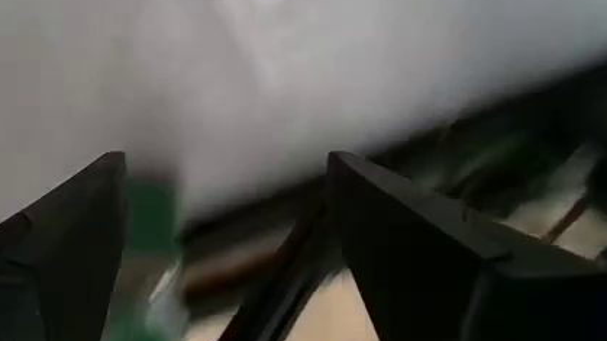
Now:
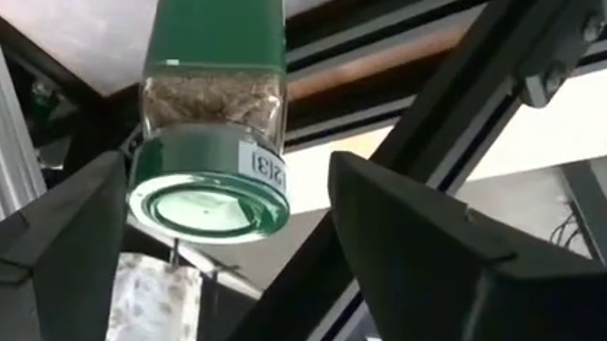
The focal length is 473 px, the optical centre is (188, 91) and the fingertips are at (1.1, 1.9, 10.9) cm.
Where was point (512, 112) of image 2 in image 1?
[316, 284]
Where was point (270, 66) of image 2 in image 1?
[172, 253]
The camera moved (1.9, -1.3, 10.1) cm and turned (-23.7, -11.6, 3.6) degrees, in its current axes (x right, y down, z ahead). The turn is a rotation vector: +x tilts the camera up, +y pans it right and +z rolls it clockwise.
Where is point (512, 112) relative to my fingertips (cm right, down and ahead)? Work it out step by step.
Same point in image 1: (316, 284)
Lens distortion: small
Without the rotation = (316, 284) rotated by (23.7, 11.6, -3.6) degrees = (419, 73)
Disparity in x = 419 − 512 = -93 px
Pixels from centre = 419 − 188 = 231 px
Depth = (focal length × move right − pixels from centre × move ahead) ÷ disparity = (473 × 1.9 − 231 × 10.1) ÷ (-93) = (898.7 − 2333.1) ÷ (-93) = -1434.4 ÷ (-93) = 15.4 cm
Right of the camera = (x − centre x) × depth ÷ focal length = (512 − 188) × 15.4 ÷ 473 = 10.5 cm
Down from the camera = (y − centre y) × depth ÷ focal length = (112 − 91) × 15.4 ÷ 473 = 0.7 cm
From the fingertips = (right, down, depth) − fingertips = (10.5, 0.7, 15.4) − (1.1, 1.9, 10.9) = (9.4, -1.2, 4.5) cm
Is that point where the fingertips would close? no
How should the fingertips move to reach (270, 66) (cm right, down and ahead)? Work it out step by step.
Same point in image 1: (172, 253)
Lens distortion: small, but the parallax is too slight for a reliable depth
Depth ≈ 13.4 cm
Right of the camera = (x − centre x) × depth ÷ focal length = (270 − 188) × 13.4 ÷ 473 = 2.3 cm
Down from the camera = (y − centre y) × depth ÷ focal length = (66 − 91) × 13.4 ÷ 473 = -0.7 cm
From the fingertips = (right, down, depth) − fingertips = (2.3, -0.7, 13.4) − (1.1, 1.9, 10.9) = (1.2, -2.6, 2.5) cm
Is that point where the fingertips would close? no
